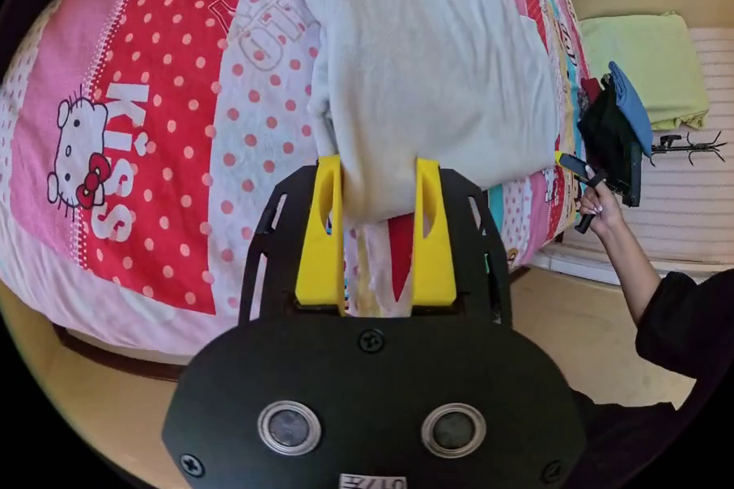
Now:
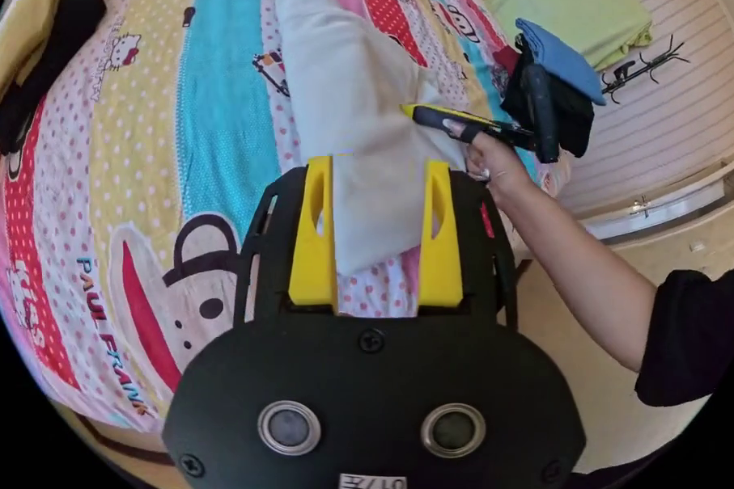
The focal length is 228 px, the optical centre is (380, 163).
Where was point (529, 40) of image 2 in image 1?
[617, 84]
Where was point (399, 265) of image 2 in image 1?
[530, 201]
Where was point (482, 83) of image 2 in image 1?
[572, 100]
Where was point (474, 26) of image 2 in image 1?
[574, 49]
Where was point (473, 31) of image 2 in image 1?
[573, 54]
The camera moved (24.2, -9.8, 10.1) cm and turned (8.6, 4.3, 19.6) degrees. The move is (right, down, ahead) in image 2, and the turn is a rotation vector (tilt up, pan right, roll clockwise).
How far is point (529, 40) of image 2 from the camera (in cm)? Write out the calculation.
Same point in image 1: (617, 84)
Lens distortion: too large to triangulate
Estimated depth ≈ 55.1 cm
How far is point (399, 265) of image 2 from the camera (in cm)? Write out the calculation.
Same point in image 1: (530, 201)
Lens distortion: too large to triangulate
Estimated depth ≈ 27.9 cm
